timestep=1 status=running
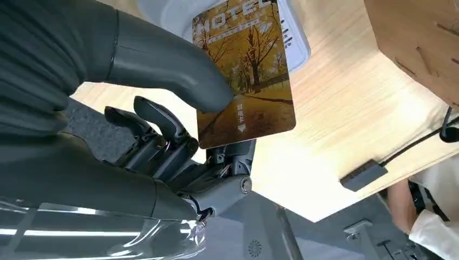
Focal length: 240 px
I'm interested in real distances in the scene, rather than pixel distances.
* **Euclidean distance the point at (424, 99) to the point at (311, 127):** 17.0 cm
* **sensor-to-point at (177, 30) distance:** 17.8 cm
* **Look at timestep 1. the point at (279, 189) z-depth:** 41.4 cm
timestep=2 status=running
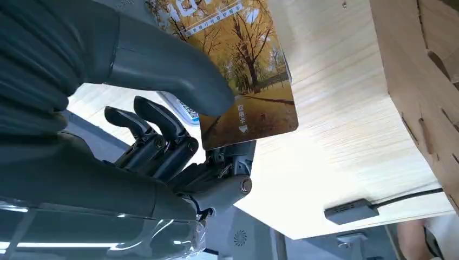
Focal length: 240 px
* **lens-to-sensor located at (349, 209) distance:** 37.2 cm
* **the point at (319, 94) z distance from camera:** 20.6 cm
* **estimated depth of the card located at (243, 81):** 12.2 cm
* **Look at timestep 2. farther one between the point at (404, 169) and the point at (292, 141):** The point at (404, 169)
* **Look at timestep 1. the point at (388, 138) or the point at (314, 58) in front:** The point at (314, 58)
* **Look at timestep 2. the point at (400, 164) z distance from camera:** 29.5 cm
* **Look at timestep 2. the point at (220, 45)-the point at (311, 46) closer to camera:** The point at (220, 45)
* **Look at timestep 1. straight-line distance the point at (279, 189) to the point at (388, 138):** 19.5 cm
